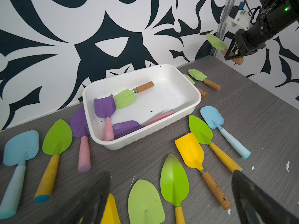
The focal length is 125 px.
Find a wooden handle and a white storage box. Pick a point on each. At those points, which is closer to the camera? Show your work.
Wooden handle: at (145, 87), depth ≈ 51.3 cm
White storage box: at (198, 97), depth ≈ 42.9 cm
Depths: 42.9 < 51.3
Answer: white storage box
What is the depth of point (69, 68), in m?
0.42
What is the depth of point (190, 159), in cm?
35.7
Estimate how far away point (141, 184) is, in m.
0.31
